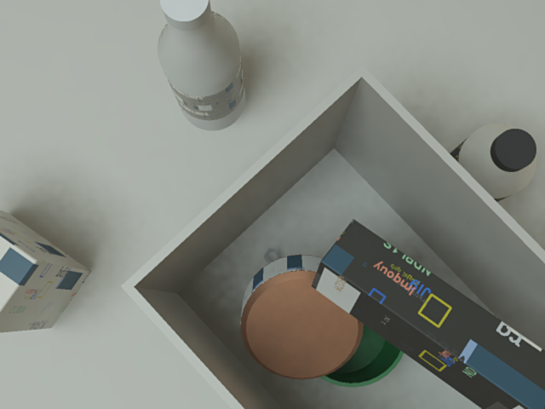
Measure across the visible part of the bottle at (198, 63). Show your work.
Physical span ~ 5.7 cm
Edges: (163, 68), (240, 58)
Span in pixels = sqrt((240 - 163)**2 + (68 - 58)**2) = 78 px
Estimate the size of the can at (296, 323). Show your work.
Physical span ~ 8.7 cm
Edges: (262, 268), (327, 373)
Span in pixels = sqrt((327 - 262)**2 + (373 - 268)**2) = 123 px
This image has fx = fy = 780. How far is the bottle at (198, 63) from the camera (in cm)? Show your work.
Distance from the camera = focal length * physical span / span in pixels = 780 * 5.7 / 78 = 57.0 cm
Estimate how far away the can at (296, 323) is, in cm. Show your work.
Distance from the camera = focal length * physical span / span in pixels = 780 * 8.7 / 123 = 55.2 cm
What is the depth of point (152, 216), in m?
0.69
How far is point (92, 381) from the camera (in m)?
0.67
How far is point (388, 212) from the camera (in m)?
0.69
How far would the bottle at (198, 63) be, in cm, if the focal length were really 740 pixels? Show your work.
Distance from the camera = focal length * physical span / span in pixels = 740 * 5.7 / 78 = 54.1 cm
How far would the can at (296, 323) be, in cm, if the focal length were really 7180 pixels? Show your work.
Distance from the camera = focal length * physical span / span in pixels = 7180 * 8.7 / 123 = 507.9 cm
